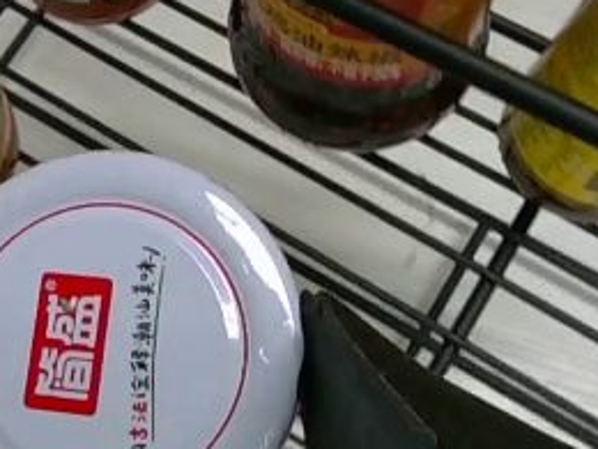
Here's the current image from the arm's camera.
pixel (293, 208) camera depth: 39.4 cm
pixel (470, 33) camera depth: 20.2 cm
pixel (426, 316) camera depth: 37.9 cm
pixel (150, 93) camera depth: 40.5 cm
pixel (198, 302) camera depth: 13.6 cm
pixel (284, 102) camera depth: 22.5 cm
